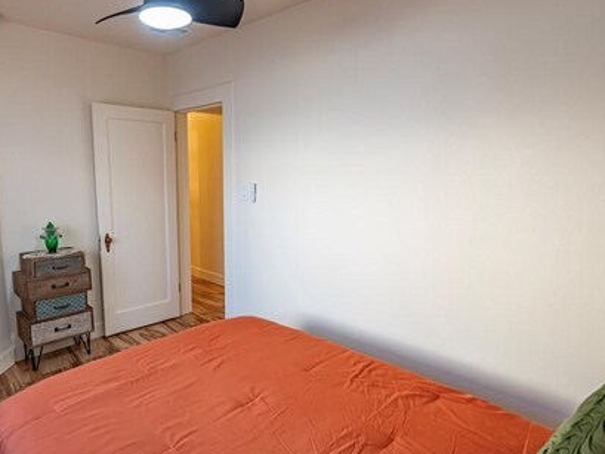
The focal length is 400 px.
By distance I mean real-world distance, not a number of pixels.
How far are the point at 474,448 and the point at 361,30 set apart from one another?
2101 millimetres

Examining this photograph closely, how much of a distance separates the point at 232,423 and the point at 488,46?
195cm

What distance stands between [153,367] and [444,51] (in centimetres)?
202

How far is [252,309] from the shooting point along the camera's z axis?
3.13 meters

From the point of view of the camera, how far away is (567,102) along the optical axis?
1822 mm

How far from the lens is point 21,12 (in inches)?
93.8

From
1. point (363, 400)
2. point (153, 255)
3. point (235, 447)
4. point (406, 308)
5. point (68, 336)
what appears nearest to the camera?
point (235, 447)

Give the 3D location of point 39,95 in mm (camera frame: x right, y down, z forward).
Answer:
(-1978, -987, 2728)

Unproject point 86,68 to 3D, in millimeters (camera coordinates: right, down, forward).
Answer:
(-1752, -1276, 2998)

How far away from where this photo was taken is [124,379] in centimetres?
146

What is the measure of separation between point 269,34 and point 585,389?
263cm

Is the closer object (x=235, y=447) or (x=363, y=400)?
(x=235, y=447)

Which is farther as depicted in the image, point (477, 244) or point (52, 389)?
point (477, 244)

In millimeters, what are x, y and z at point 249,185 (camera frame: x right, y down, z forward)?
(-429, -314, 3009)

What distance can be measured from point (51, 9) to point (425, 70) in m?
2.32

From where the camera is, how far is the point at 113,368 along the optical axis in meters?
1.53

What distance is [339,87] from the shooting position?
8.07ft

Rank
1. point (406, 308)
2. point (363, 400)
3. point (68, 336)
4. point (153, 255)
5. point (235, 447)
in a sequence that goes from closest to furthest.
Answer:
point (235, 447) < point (363, 400) < point (406, 308) < point (68, 336) < point (153, 255)

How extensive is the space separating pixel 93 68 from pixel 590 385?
3703mm

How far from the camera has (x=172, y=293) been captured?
12.2 ft

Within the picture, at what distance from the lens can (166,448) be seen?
3.70ft

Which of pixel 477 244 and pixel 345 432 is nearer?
pixel 345 432

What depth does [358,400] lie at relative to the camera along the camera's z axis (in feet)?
4.88
